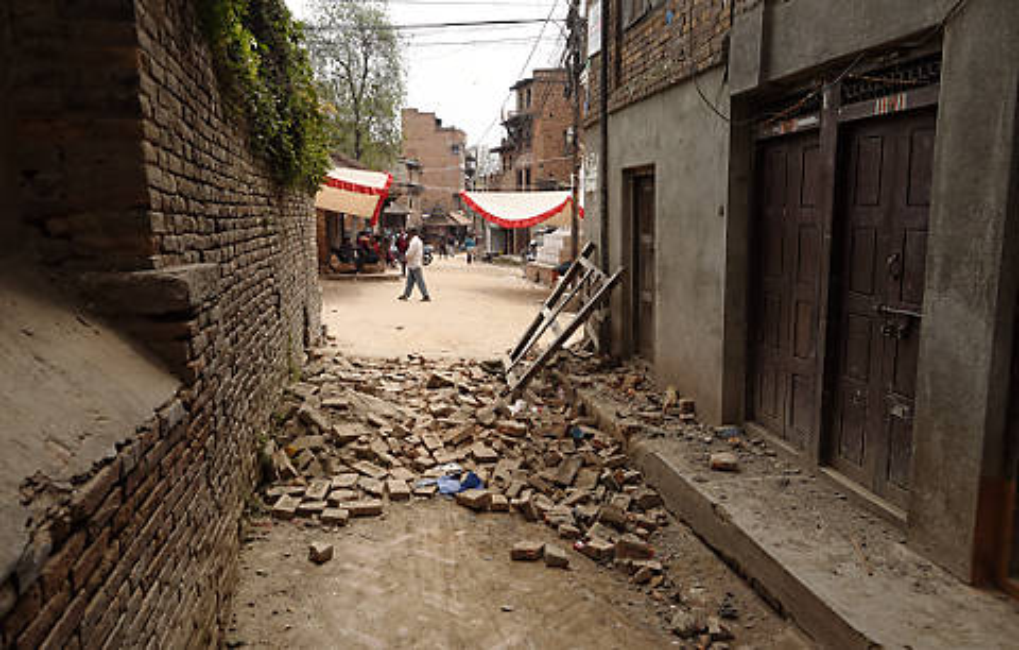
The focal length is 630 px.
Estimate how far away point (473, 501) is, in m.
5.086
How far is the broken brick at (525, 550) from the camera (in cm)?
432.8
